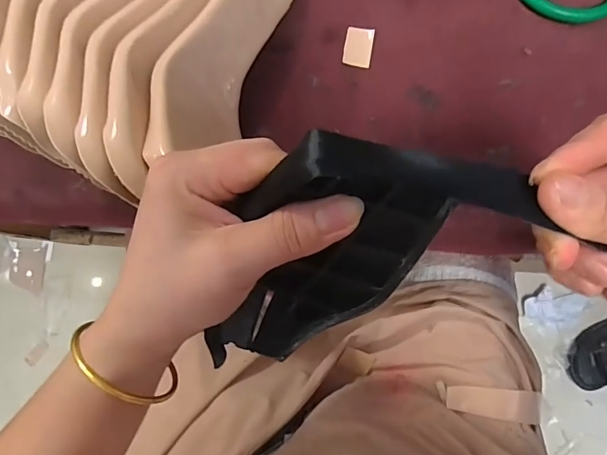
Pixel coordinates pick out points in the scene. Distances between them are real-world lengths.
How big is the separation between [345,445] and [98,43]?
12.65 inches

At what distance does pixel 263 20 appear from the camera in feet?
1.033

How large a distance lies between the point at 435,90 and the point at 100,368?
29.2cm

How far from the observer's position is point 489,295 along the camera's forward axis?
16.02 inches

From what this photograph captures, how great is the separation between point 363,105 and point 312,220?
0.192m

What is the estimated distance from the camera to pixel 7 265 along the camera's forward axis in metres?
1.055

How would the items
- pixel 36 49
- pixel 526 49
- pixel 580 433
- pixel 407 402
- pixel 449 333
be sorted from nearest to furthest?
pixel 36 49, pixel 526 49, pixel 407 402, pixel 449 333, pixel 580 433

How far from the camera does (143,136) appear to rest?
0.262m

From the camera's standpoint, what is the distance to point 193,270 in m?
0.173

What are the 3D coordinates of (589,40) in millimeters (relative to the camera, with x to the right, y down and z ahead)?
(219, -143, 330)

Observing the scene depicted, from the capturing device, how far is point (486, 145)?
1.075 ft

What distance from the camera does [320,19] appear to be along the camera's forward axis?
0.340 m

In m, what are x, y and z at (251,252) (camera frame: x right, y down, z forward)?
(-0.020, 0.010, 0.170)

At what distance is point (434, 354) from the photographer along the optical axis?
39.8 centimetres

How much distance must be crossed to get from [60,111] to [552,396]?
1072 millimetres

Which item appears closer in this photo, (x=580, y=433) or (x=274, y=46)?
(x=274, y=46)

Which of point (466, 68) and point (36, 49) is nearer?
point (36, 49)

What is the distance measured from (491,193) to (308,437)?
242mm

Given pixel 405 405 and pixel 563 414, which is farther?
pixel 563 414

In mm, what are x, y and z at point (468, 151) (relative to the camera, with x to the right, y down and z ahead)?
(125, -57, 327)

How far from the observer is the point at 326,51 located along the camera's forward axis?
33.9cm

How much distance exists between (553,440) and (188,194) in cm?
108.0

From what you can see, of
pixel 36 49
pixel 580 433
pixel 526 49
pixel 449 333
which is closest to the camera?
pixel 36 49
